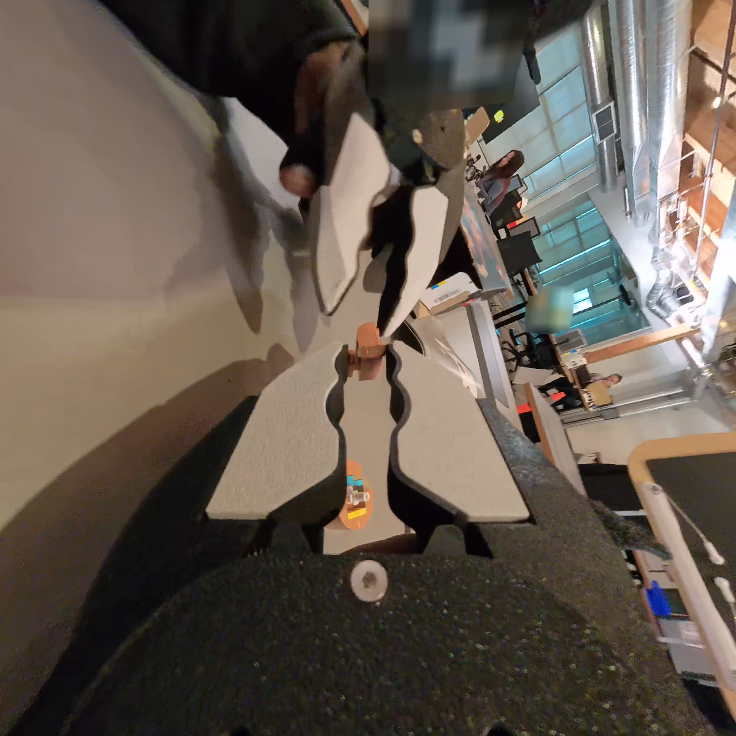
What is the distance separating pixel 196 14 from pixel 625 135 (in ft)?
22.849

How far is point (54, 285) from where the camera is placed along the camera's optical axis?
0.116 meters

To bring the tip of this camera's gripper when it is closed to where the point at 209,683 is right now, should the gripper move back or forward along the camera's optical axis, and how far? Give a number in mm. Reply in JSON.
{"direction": "back", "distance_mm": 104}

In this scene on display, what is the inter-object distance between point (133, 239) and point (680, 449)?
676 millimetres

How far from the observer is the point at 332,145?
0.450 ft

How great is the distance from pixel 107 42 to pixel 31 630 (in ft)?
0.889

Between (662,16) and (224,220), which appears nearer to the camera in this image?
(224,220)

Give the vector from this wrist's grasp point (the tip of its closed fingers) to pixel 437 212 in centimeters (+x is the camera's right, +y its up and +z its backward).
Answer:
(4.0, 8.0, -3.4)

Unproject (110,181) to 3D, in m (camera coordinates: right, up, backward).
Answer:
(-0.121, 0.088, -0.146)

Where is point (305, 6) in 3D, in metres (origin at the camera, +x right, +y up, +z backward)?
(-0.036, 0.211, -0.181)

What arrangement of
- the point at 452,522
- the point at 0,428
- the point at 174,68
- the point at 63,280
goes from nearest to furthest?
the point at 452,522 → the point at 0,428 → the point at 63,280 → the point at 174,68

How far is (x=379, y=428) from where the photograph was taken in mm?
246

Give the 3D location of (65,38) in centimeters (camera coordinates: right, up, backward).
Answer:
(-14.9, 16.2, -15.2)

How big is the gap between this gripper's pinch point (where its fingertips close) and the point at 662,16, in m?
5.731

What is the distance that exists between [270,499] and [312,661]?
30mm

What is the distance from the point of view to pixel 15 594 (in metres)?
0.086

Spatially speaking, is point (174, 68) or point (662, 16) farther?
point (662, 16)

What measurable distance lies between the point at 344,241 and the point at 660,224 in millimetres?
7147

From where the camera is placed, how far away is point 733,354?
4613 millimetres

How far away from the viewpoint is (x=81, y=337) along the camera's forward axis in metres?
0.117

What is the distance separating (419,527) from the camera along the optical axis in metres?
0.074

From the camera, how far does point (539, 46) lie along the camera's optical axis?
15.272ft

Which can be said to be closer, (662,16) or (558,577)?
(558,577)

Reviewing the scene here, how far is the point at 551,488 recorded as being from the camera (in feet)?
0.227

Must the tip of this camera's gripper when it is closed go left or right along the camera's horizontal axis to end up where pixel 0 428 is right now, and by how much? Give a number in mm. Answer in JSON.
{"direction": "left", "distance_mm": 111}

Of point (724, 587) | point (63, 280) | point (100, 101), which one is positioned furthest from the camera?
point (724, 587)

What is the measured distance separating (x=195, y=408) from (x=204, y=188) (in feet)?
0.456
